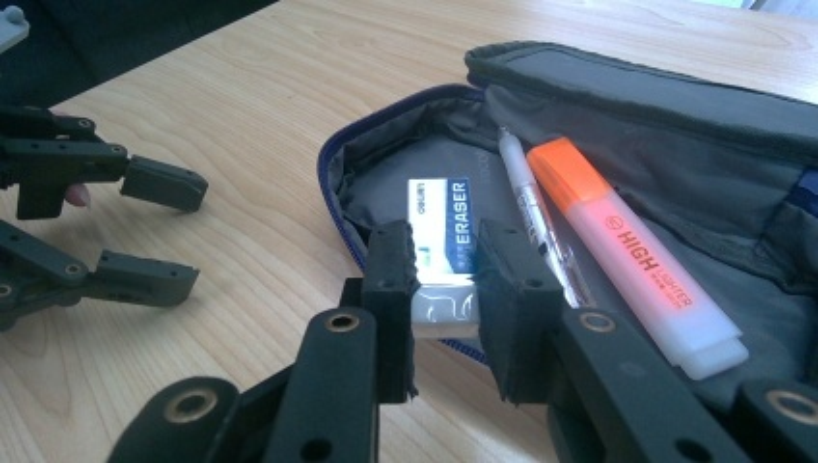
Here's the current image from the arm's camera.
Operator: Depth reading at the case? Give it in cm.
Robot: 19.6 centimetres
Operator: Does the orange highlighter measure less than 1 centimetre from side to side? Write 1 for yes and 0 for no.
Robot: 0
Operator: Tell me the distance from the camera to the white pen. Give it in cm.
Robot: 19.1 centimetres
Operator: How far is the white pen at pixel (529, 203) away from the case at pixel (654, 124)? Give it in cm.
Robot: 7.2 centimetres
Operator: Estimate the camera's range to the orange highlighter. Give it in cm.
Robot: 17.2 centimetres
